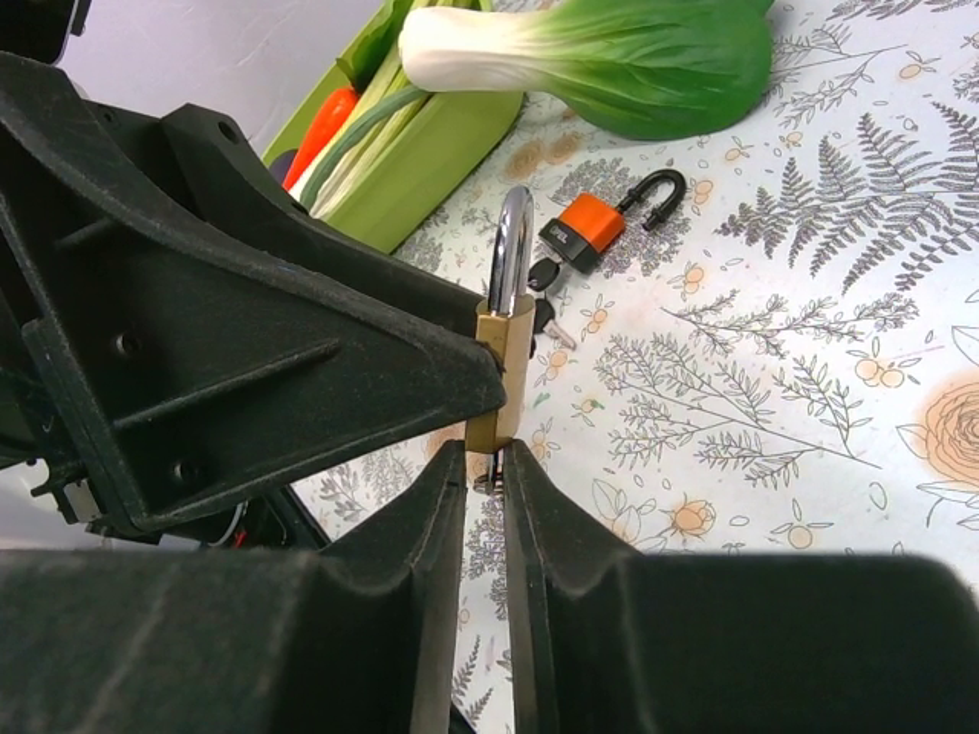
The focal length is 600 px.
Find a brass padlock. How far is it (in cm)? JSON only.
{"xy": [505, 317], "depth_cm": 12.5}
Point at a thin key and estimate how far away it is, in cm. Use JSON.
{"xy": [545, 324], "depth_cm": 39.1}
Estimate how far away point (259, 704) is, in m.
0.030
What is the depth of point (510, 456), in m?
0.131
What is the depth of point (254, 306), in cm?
12.6
